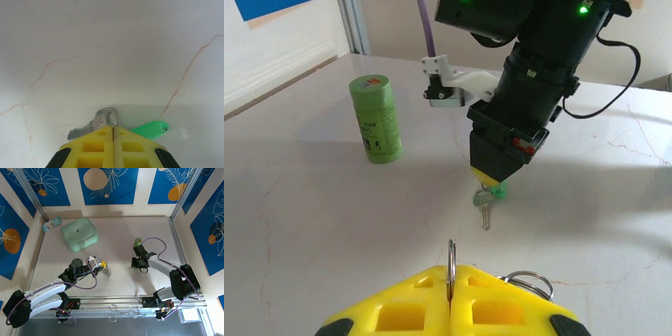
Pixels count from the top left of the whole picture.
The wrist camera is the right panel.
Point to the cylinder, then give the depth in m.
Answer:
(376, 118), 0.383 m

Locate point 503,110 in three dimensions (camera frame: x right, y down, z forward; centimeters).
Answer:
(4.8, -5.0, 27.6)

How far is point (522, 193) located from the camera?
1.208 ft

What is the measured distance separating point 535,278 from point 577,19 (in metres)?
0.215

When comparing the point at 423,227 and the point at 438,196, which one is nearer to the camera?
the point at 423,227

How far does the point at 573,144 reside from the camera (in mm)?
437

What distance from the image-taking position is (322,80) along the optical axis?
0.663 metres

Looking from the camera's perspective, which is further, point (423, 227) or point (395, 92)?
point (395, 92)

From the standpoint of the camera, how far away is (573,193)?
1.192ft

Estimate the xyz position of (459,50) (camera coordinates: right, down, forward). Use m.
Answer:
(0.027, -0.279, 0.743)

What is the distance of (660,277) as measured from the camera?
27.8cm

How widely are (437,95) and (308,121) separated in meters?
0.318

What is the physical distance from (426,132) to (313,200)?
188 mm

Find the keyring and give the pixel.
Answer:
(451, 255)

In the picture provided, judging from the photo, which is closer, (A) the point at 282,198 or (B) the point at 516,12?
(B) the point at 516,12

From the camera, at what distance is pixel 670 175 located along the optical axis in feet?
1.239

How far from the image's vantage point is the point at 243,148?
0.480 m

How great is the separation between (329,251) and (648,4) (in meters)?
0.640

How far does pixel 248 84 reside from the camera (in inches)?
24.02
